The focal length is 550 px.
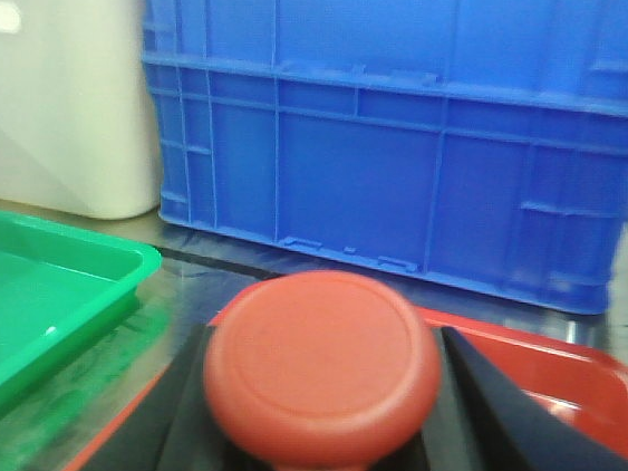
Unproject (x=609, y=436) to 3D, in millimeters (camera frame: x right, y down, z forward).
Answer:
(165, 112, 310)

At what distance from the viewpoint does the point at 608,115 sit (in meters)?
0.361

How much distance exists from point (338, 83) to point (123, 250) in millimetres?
217

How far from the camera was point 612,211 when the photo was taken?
0.389m

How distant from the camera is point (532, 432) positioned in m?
0.081

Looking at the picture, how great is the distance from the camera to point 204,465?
0.283ft

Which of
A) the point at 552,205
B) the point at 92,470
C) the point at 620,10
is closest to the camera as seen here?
the point at 92,470

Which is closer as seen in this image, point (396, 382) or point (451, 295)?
point (396, 382)

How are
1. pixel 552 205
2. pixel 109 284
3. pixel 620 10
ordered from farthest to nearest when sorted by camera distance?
1. pixel 109 284
2. pixel 552 205
3. pixel 620 10

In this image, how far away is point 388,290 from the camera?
10.7 cm

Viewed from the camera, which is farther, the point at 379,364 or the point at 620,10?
the point at 620,10

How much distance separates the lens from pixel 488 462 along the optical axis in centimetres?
9.0

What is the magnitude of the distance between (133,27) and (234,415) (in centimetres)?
47.6

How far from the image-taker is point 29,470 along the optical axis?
0.976 ft

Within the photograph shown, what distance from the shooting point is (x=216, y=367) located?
0.091 m

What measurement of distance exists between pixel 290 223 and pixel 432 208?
13.2 cm

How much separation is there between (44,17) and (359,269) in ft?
1.123

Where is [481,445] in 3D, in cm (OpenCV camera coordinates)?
(2.8, 3.5, 9.2)

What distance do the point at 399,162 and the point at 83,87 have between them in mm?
288

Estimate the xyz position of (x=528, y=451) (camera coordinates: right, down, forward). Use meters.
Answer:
(0.030, 0.030, 0.077)

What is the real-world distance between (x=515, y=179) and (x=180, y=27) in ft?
0.981

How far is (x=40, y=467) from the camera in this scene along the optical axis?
299 millimetres

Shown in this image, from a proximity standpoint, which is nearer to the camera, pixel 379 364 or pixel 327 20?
pixel 379 364
